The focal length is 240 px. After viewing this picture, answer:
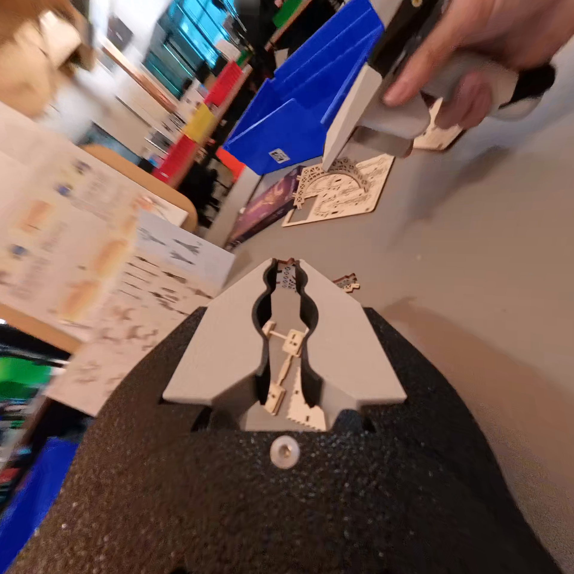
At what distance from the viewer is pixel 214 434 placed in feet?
0.173

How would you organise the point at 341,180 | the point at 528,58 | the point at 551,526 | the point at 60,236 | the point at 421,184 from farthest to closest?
the point at 60,236 > the point at 341,180 > the point at 421,184 > the point at 528,58 > the point at 551,526

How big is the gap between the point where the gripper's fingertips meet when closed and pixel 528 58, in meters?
0.217

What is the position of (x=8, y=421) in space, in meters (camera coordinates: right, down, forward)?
(-1.752, 0.844, 1.515)

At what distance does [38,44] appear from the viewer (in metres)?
4.100

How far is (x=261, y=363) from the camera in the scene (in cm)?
7.3

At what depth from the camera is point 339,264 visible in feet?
0.885

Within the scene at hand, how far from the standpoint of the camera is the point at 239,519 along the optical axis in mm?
41

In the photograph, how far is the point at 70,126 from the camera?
4995mm

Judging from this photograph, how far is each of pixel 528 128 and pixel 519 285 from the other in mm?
144

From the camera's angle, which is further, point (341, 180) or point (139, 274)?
point (139, 274)

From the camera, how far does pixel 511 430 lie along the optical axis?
125mm

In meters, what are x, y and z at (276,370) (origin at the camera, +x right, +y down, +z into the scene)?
(-0.012, 0.090, 0.260)

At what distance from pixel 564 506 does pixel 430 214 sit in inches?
7.84

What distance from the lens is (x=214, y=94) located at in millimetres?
1843

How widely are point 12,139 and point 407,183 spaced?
2.093 ft

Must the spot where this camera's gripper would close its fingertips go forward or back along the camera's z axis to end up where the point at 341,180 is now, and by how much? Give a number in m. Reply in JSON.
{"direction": "forward", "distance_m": 0.189}

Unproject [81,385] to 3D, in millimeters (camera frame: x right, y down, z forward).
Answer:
(-324, 155, 380)

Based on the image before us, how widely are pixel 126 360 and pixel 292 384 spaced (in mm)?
321

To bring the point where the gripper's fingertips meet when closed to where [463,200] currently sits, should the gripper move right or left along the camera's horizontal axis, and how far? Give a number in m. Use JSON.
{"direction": "right", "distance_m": 0.150}

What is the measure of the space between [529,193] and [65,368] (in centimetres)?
60.3

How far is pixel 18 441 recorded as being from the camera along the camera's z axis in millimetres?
1250

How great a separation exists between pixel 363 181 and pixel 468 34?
0.098 metres

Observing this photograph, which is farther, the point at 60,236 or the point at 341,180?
the point at 60,236

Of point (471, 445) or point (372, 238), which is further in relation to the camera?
point (372, 238)

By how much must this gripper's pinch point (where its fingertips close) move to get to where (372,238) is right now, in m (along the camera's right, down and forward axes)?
(0.090, -0.037, 0.101)

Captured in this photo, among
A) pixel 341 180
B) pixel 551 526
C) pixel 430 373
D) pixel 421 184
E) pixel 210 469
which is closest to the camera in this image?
pixel 210 469
